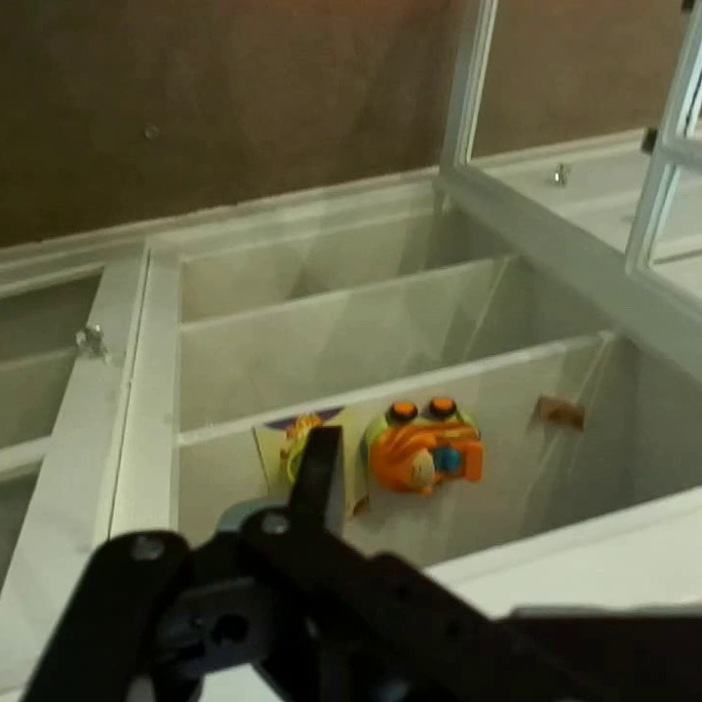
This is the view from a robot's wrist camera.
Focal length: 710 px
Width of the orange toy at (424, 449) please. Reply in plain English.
Something like 85 millimeters.

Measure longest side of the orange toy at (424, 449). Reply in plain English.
Best guess, 125 millimeters.

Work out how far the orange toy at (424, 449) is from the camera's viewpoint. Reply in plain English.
Somewhere near 739 millimeters.

